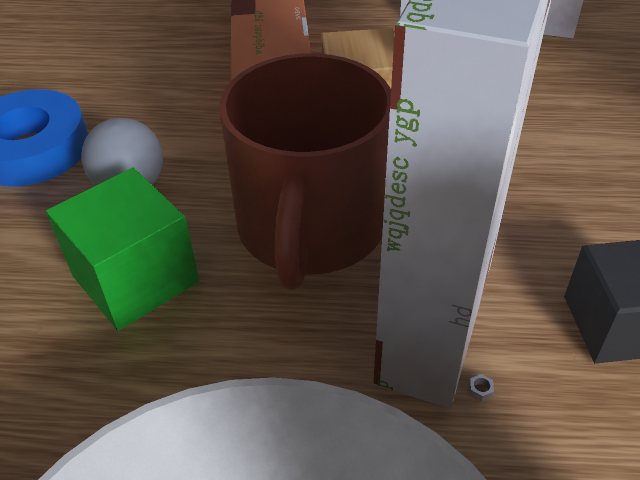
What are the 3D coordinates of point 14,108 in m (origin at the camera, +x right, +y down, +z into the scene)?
(-0.182, -0.078, 0.426)

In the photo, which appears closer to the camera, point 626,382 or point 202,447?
point 202,447

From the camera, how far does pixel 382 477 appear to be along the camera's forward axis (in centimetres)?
25.1

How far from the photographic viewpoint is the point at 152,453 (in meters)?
0.251

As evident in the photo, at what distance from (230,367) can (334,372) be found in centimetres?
4.7

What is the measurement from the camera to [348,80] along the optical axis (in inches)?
14.05

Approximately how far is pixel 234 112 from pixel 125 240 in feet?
0.274

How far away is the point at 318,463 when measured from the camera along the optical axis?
0.259m

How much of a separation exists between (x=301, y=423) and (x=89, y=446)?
0.238 ft

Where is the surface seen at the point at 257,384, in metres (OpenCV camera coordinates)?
(-0.022, 0.051, 0.252)

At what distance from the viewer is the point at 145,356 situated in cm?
32.4

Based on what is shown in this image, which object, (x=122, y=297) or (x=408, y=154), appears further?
(x=122, y=297)

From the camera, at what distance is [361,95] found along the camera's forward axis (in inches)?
14.06

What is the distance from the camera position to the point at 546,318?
13.14 inches

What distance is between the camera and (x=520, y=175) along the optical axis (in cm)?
40.4

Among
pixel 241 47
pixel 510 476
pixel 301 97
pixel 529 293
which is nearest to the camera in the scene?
pixel 510 476
